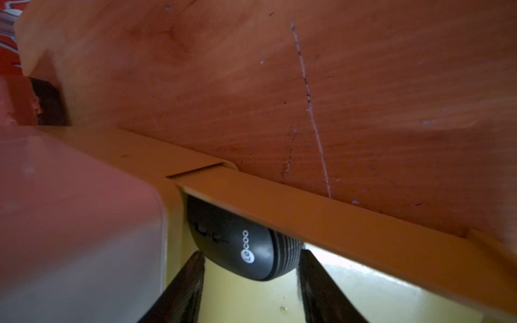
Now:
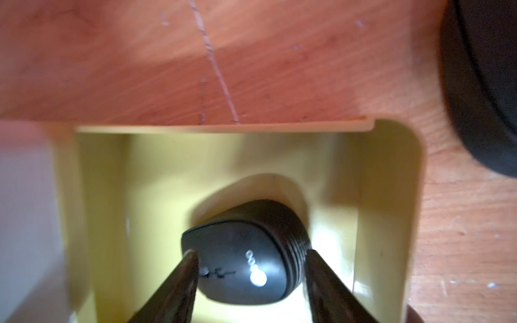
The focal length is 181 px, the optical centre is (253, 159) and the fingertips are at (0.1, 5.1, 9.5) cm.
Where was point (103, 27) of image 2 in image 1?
[196, 54]
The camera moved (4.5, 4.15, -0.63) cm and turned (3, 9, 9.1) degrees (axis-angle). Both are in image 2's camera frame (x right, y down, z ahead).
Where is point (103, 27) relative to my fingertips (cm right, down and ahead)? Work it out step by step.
In image 1: (196, 54)
Lens distortion: small
Corrected for the turn = (196, 54) rotated by (-3, -9, -9.1) degrees = (149, 72)
Disparity in x = 149 - 103 = 46 px
Pixels from centre = 149 - 253 = -104 px
Depth = (focal length · move right - pixels from centre · move ahead) / disparity = (181 · 4.5 - (-104) · (-0.63)) / 46 = (814.5 - 65.52) / 46 = 748.98 / 46 = 16.3 cm
Right of the camera ≈ -13.6 cm
Down from the camera ≈ -11.0 cm
From the fingertips = (right, down, depth) - fingertips = (-13.6, -11.0, 16.3) - (0.1, 5.1, 9.5) = (-13.7, -16.1, 6.8) cm
If I closed now, would that point be between the fingertips? no
